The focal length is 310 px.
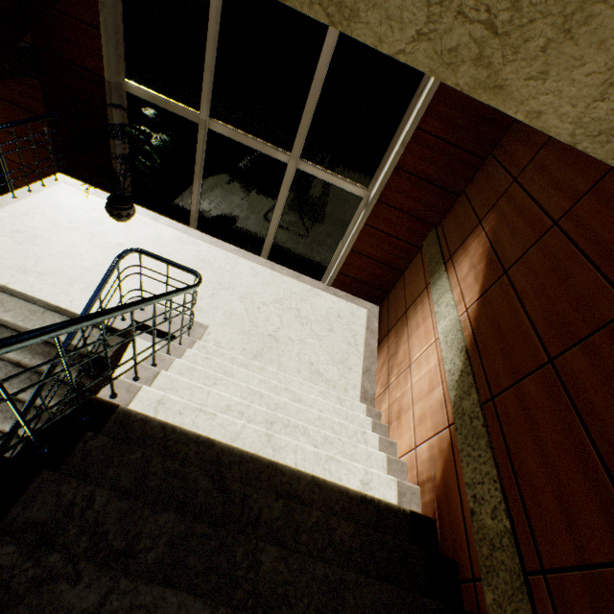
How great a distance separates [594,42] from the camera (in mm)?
1151

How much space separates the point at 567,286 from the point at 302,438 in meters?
2.33

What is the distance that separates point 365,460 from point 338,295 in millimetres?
3163

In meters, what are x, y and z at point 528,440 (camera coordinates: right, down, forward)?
(1.35, 0.81, 1.87)

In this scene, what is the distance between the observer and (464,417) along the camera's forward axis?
7.92 ft

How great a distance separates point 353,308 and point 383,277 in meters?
0.74

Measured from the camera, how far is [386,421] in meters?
3.69

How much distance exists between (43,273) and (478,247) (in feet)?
16.8

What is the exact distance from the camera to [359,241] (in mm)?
4949

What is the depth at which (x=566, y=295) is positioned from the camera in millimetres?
2010

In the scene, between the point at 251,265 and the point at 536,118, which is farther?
the point at 251,265

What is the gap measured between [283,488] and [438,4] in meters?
2.73

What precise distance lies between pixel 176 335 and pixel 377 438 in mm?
2678

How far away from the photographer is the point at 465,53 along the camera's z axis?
1.43m

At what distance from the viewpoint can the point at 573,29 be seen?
1136 millimetres

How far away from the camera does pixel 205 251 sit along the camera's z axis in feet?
16.8

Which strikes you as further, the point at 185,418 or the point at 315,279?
the point at 315,279

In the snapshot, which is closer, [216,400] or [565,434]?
[565,434]

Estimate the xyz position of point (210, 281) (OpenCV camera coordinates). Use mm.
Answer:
(-1475, -389, 4695)

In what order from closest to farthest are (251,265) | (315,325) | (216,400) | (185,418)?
(185,418) → (216,400) → (315,325) → (251,265)

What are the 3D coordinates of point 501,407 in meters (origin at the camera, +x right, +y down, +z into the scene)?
(1.36, 0.70, 2.16)

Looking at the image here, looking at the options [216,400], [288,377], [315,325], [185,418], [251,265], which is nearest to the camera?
[185,418]

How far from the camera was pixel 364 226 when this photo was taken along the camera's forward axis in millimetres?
4777
